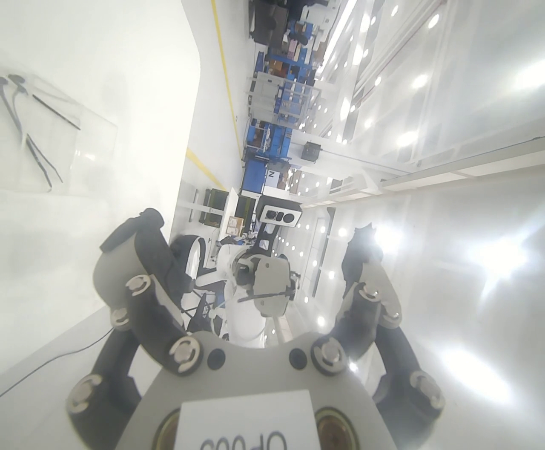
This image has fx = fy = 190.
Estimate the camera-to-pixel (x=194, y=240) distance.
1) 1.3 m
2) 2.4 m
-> 2
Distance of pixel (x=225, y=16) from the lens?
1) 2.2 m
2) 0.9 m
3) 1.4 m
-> 1
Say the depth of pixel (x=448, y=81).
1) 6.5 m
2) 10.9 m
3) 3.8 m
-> 3
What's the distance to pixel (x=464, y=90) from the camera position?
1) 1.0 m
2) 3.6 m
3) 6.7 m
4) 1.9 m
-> 2
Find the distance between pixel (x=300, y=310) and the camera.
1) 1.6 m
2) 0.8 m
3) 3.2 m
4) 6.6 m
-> 4
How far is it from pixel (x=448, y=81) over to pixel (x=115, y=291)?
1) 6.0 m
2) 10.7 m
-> 1
